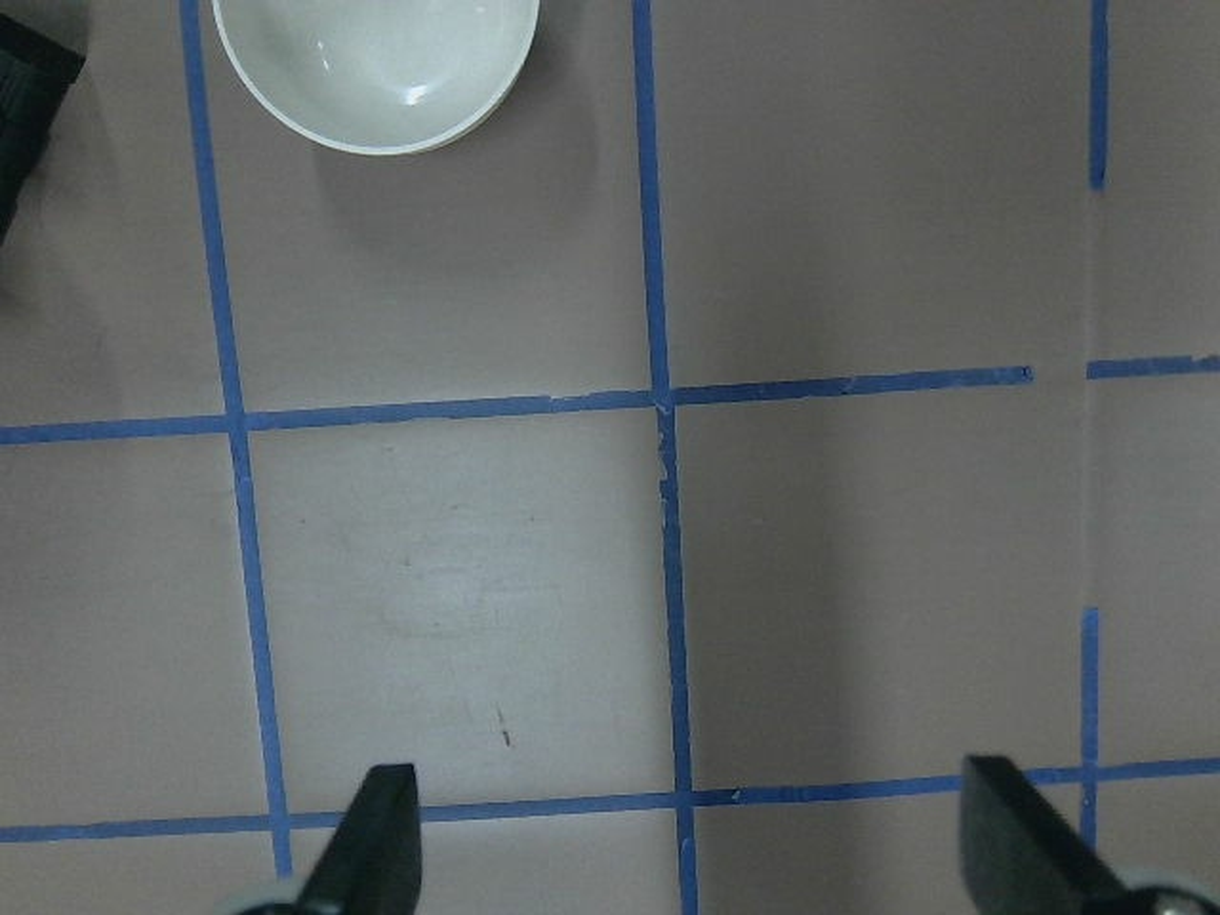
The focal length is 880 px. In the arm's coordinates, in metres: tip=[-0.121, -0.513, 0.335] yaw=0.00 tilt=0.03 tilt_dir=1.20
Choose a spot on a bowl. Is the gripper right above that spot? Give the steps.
Bowl: pixel (374, 77)
Where the gripper would land: (635, 511)
Offset right in the image ≈ -0.134 m
Offset up in the image ≈ 0.240 m
Image right, in the arm's axes = (cos(yaw), sin(yaw)) = (cos(0.00), sin(0.00)) = (1.000, 0.000)
Image up, in the arm's axes = (-sin(yaw), cos(yaw)) = (0.000, 1.000)
Move = offset right · image right + offset up · image up = -0.134 · (1.000, 0.000) + 0.240 · (0.000, 1.000) = (-0.134, 0.240) m
Target = tip + move = (-0.121, -0.513) + (-0.134, 0.240) = (-0.255, -0.273) m
Length of the move = √((-0.134)² + 0.240²) = 0.275 m
Lined up (within 0.02 m)? 0.275 ≥ 0.02, so no
